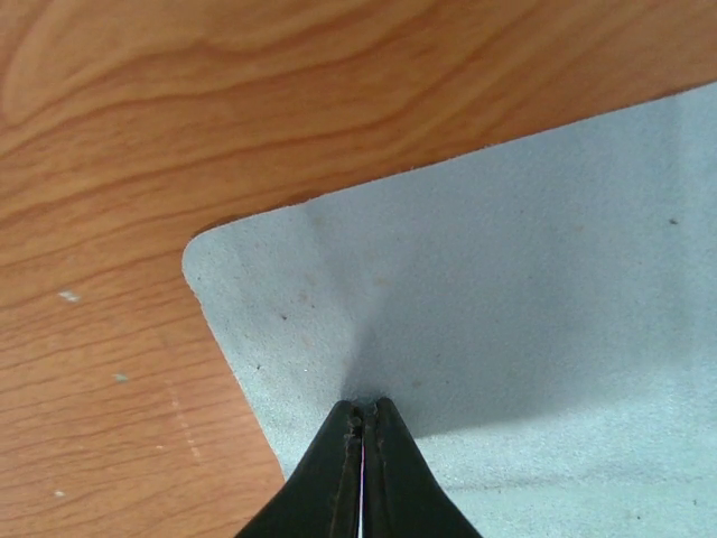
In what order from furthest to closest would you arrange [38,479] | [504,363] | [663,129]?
[38,479]
[504,363]
[663,129]

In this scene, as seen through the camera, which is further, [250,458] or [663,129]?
[250,458]

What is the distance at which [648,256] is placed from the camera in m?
0.070

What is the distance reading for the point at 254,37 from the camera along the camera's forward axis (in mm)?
69

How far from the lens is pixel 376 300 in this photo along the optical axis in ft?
0.274

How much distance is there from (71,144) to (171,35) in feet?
0.102

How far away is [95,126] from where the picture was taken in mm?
81

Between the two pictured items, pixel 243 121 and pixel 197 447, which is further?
pixel 197 447

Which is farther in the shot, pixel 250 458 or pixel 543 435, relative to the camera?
pixel 250 458

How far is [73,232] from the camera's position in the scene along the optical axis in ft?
0.302

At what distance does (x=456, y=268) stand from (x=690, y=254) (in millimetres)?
37

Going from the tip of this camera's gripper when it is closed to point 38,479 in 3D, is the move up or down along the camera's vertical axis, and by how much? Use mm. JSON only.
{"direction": "down", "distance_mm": 32}

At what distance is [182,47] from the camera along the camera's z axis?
0.072 metres

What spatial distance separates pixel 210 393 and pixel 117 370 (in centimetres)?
2.5

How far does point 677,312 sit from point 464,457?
0.050 meters

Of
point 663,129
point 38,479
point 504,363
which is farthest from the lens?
point 38,479

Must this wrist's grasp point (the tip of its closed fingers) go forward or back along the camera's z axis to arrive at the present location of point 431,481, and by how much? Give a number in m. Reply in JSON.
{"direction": "back", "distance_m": 0.036}

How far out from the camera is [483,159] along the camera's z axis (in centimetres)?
7.0

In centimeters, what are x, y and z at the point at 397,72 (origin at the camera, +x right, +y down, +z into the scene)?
(0.6, -3.0, 6.7)

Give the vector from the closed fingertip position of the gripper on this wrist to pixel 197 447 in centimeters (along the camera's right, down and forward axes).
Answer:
(-4.2, 1.4, 1.6)

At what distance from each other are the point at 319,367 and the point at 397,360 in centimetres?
1.7

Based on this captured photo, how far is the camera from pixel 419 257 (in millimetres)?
78

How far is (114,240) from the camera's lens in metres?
0.091

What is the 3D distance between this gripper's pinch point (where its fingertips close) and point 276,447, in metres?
0.026

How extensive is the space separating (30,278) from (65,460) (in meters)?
0.060

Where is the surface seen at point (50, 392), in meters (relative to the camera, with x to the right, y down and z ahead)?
(-0.081, 0.033, 0.115)

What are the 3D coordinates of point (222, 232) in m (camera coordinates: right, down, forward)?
(-0.026, -0.007, 0.085)
